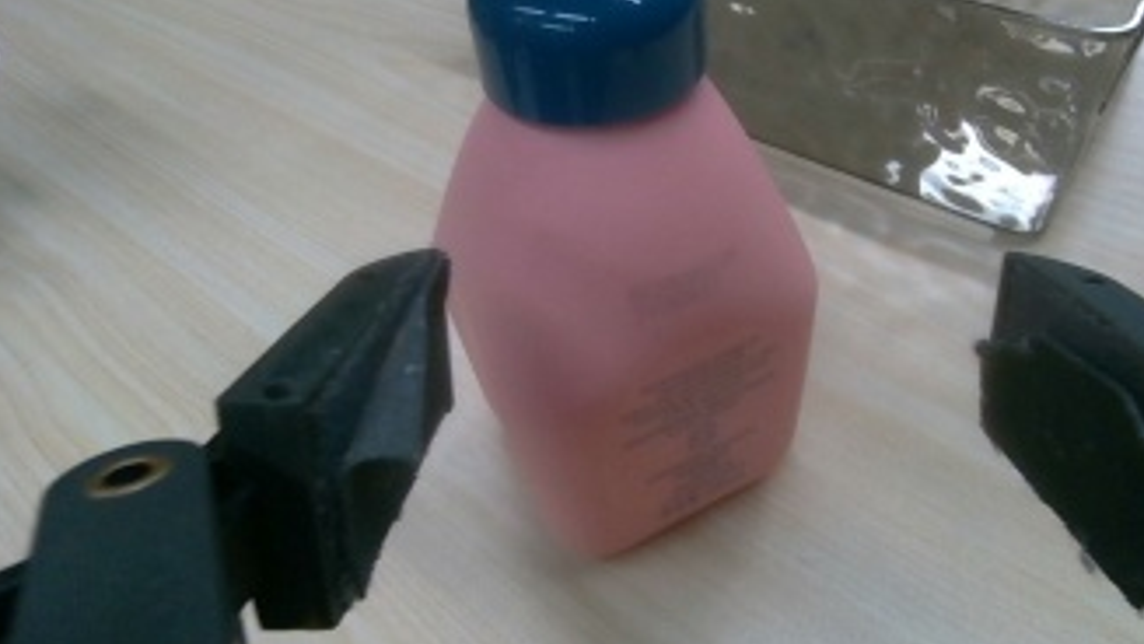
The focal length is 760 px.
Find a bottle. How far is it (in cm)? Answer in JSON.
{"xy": [634, 281], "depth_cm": 12.7}
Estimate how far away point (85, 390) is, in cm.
22.9
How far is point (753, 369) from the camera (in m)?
0.153
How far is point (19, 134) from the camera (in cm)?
33.0
